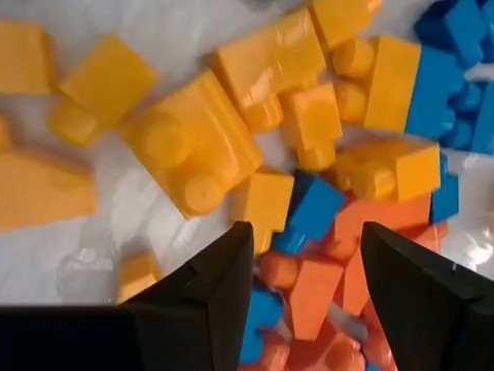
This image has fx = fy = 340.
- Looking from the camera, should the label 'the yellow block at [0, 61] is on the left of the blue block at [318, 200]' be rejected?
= no
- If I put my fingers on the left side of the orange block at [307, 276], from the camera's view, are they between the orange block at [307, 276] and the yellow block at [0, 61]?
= yes
